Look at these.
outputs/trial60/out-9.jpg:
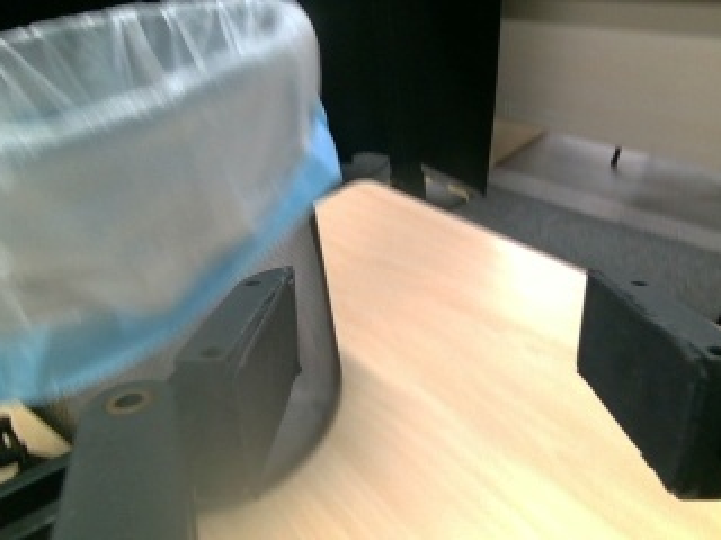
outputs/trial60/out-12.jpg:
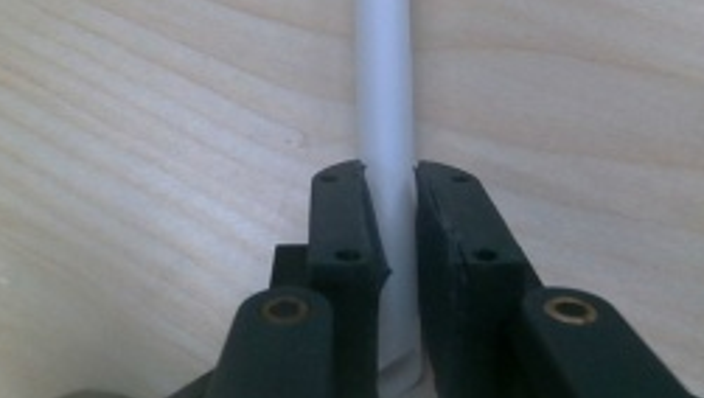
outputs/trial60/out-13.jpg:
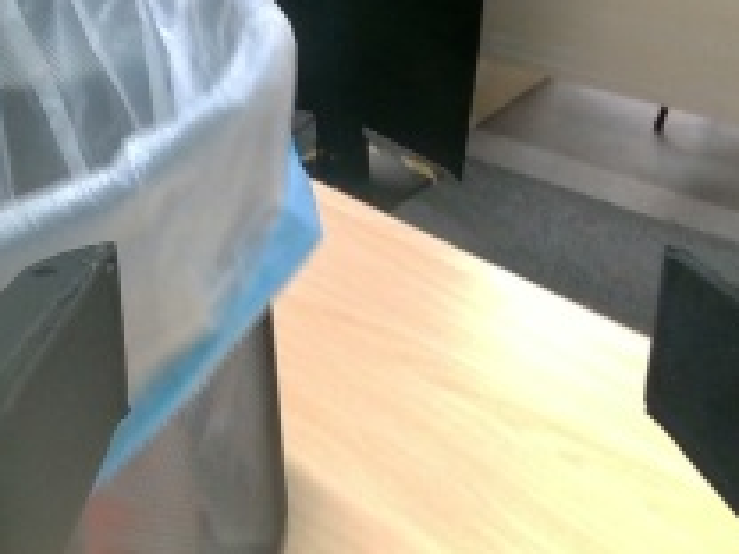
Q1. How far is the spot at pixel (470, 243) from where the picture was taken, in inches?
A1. Its depth is about 68.0 inches.

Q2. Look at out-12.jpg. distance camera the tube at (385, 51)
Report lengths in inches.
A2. 4.6 inches.

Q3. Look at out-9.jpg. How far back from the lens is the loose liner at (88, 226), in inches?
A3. Its depth is about 7.0 inches.

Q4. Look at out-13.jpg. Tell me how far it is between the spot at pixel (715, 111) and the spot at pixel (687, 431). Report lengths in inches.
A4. approx 66.3 inches

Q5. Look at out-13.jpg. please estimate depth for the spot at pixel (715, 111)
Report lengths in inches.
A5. It's 63.1 inches away.

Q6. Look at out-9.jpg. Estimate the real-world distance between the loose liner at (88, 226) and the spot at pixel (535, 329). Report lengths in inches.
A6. Around 13.8 inches.

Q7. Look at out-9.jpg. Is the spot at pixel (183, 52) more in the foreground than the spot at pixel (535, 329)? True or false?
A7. True

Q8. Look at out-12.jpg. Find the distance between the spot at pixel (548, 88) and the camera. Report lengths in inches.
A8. Roughly 5.0 inches from the viewpoint.

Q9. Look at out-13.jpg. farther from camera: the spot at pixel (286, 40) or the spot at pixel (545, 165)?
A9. I'd go with the spot at pixel (545, 165).

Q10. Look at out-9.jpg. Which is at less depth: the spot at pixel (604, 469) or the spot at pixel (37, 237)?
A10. Looks like the spot at pixel (37, 237).

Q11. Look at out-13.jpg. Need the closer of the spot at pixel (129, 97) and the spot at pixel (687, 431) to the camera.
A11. Pretty sure it's the spot at pixel (687, 431).

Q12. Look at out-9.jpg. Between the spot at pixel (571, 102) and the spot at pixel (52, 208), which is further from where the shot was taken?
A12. That's the spot at pixel (571, 102).

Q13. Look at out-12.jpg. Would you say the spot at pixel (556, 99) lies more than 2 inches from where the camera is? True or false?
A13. True

